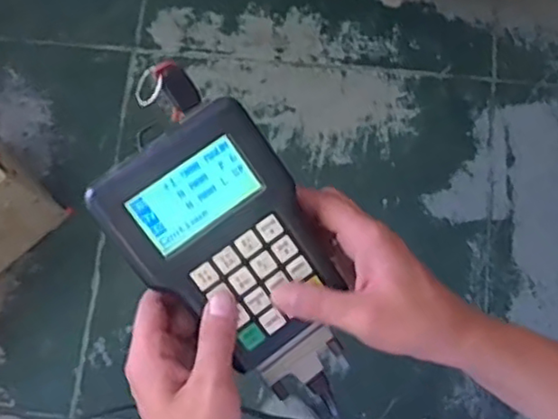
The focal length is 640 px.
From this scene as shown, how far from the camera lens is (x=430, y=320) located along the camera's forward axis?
375 mm

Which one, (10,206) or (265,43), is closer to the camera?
(10,206)

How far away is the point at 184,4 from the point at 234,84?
0.26 metres

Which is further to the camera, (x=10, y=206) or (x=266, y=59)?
(x=266, y=59)

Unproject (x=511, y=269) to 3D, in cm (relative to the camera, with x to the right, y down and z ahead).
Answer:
(55.2, 14.3, 147.2)

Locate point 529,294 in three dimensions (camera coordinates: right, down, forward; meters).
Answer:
(0.591, 0.201, 1.457)

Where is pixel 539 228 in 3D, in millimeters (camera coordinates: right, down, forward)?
(629, 45, 1490)

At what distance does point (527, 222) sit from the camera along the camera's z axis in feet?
4.90

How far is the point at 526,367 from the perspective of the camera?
39.4 centimetres

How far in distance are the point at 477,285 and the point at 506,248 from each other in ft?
0.38

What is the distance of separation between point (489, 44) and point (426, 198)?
1.490 feet

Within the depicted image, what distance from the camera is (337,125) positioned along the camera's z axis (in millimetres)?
1624

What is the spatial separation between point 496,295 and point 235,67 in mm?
857

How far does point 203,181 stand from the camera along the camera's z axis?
1.268 ft

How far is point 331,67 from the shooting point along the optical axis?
161.4 centimetres

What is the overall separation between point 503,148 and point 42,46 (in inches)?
47.16

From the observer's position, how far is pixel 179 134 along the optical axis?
380 mm

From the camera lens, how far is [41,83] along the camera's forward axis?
1672 millimetres

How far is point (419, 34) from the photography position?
5.382 feet

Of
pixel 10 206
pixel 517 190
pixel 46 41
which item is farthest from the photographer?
pixel 46 41

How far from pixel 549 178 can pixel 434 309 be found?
4.216 feet

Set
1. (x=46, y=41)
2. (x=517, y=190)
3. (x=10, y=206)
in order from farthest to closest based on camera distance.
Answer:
(x=46, y=41), (x=517, y=190), (x=10, y=206)
